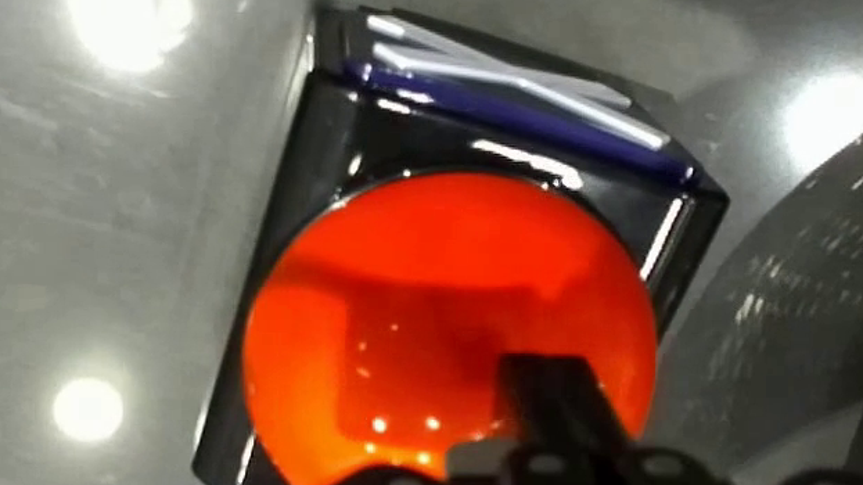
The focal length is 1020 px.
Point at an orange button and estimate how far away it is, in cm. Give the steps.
Location: (456, 269)
Edge pixels: (245, 363), (641, 282)
Size in pixels = √((641 − 245)² + (363 − 282)²) = 404 px
Physical size ≈ 8.1 cm
Depth = focal length × physical size / size in pixels = 1020 × 8.1 / 404 = 20.5 cm
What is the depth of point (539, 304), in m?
0.194
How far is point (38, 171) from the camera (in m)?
0.286
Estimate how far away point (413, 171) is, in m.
0.209
